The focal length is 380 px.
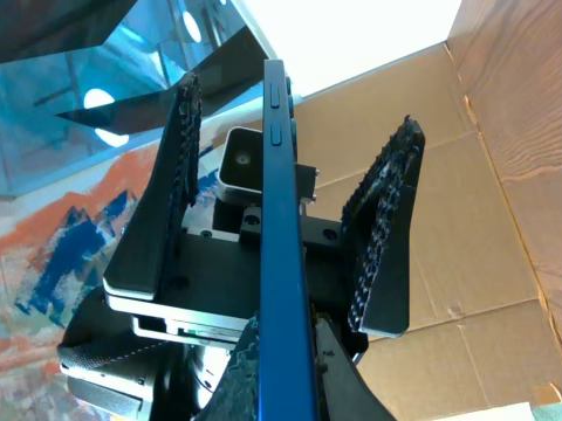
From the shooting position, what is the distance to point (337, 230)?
19.3 centimetres

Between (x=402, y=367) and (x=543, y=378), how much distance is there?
289 millimetres

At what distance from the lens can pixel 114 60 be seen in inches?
25.30

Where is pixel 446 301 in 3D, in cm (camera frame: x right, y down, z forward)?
(37.2, 20.4, 85.7)

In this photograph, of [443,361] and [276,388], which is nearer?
[276,388]

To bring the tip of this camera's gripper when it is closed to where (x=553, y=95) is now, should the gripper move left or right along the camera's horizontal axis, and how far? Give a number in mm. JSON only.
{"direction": "right", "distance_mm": 373}

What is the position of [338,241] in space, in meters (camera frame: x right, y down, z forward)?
(0.028, 0.015, 0.187)

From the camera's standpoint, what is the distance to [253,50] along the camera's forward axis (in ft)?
2.369

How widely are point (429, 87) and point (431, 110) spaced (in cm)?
5.5

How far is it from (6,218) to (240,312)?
1.072 metres

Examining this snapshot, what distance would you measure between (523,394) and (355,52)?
0.824 metres

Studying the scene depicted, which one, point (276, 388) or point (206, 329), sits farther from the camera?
point (206, 329)

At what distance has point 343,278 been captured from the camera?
179mm

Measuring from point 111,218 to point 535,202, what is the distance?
2.913 feet

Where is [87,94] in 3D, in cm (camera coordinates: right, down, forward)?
(-37.2, -22.4, 71.8)

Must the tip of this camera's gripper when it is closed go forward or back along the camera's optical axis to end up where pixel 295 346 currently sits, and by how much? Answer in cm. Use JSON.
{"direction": "back", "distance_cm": 2.5}

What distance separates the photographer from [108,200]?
0.904m

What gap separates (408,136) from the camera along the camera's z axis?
0.125m

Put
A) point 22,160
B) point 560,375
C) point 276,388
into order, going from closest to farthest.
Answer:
point 276,388
point 560,375
point 22,160

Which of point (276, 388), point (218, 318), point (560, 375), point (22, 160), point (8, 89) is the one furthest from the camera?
point (22, 160)

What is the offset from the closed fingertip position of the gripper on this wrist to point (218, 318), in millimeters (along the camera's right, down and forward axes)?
(-22, 6, 47)

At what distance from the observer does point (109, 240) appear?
35.08 inches

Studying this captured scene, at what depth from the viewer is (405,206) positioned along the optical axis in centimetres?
12.7

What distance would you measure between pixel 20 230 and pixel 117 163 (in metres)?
0.314

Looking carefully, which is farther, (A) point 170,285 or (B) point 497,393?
(B) point 497,393

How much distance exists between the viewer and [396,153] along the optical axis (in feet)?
0.424

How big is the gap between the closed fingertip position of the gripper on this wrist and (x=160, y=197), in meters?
0.063
